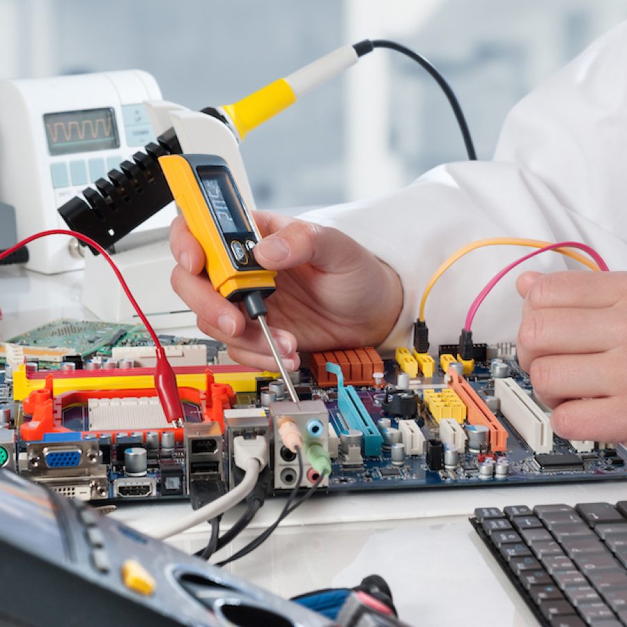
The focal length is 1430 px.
Any idea how far the yellow plastic connector near (x=132, y=382) is from pixel (x=230, y=428)? In centimeters, please. -> Approx. 11.2 centimeters
From the camera, how far is the yellow plastic connector near (x=132, y=382)? In centimeters, please. -> Approx. 73.6 centimeters
What is the depth separation between the yellow test probe near (x=223, y=236) and pixel (x=393, y=225), the farther of the two? In centimeters, please. -> Approx. 13.4 centimeters
what is distance of pixel (x=230, y=428) to the camera
In centimeters, please. -> Approx. 64.0 centimeters
What's the z-distance of pixel (x=499, y=476) from the camera? In centimeters, please. -> Approx. 65.7 centimeters
Checking: how far is pixel (x=148, y=439) from my camera right now? In centimeters, please. -> Approx. 66.8 centimeters
